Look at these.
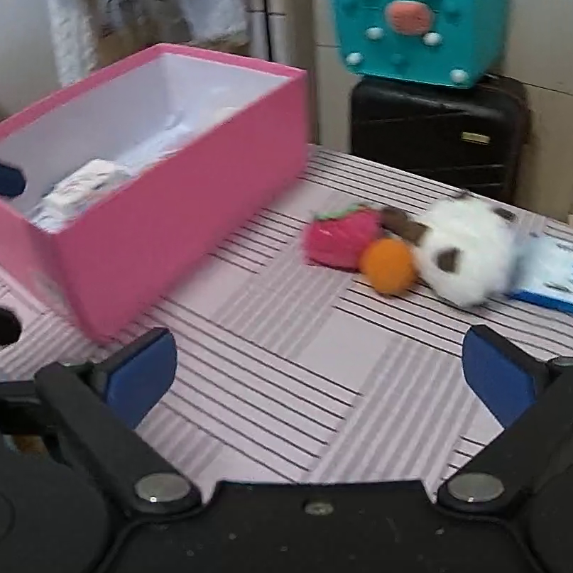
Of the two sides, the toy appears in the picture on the right.
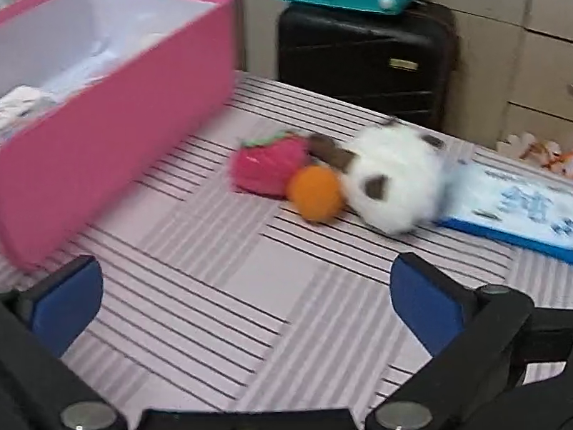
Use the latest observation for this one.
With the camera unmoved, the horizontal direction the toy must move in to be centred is left.
